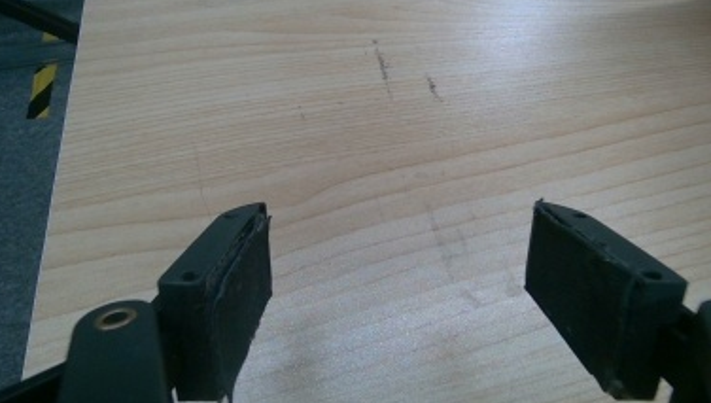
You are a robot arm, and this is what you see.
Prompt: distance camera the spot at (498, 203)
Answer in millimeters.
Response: 182mm.

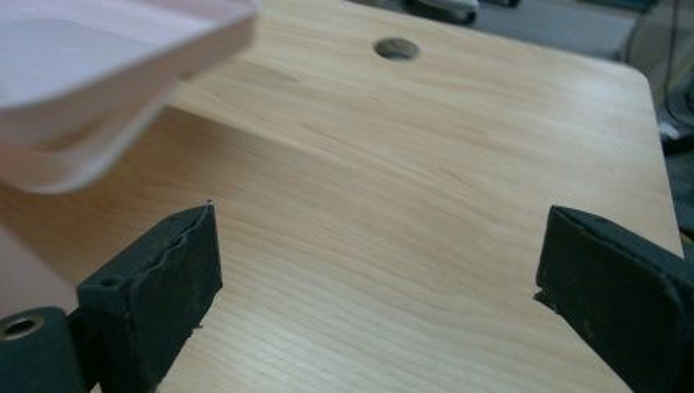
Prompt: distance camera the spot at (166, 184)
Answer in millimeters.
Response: 258mm.

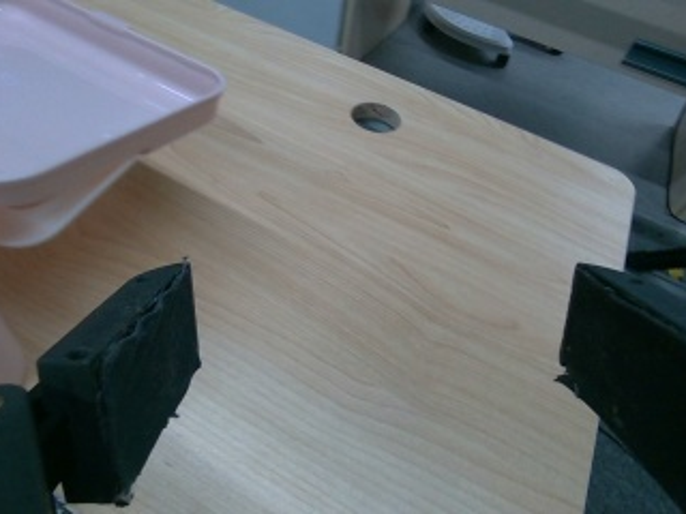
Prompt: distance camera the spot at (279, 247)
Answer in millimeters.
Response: 344mm.

